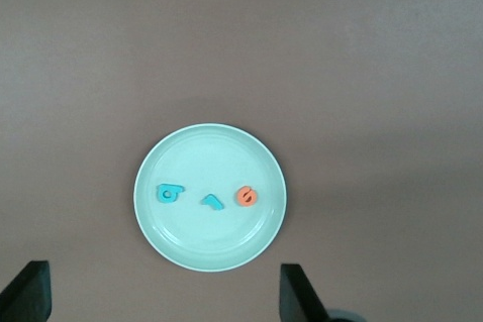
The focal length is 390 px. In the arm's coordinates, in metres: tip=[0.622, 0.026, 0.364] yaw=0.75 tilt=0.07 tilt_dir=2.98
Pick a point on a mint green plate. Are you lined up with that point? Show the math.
Mint green plate: at (213, 158)
Spot straight below the gripper: (194, 156)
Gap right in the image ≈ 0.025 m
Gap up in the image ≈ -0.003 m
Image right, in the arm's axes = (cos(yaw), sin(yaw)) = (cos(0.75), sin(0.75)) = (0.732, 0.682)
Image up, in the arm's axes = (-sin(yaw), cos(yaw)) = (-0.682, 0.732)
Move = gap right * image right + gap up * image up = 0.025 * (0.732, 0.682) + (-0.003) * (-0.682, 0.732) = (0.020, 0.015) m
Goal = tip + move = (0.622, 0.026) + (0.020, 0.015) = (0.642, 0.041) m
Distance to move = sqrt(0.020^2 + 0.015^2) = 0.025 m
Lined up (within 0.02 m)? 0.025 >= 0.02, so no
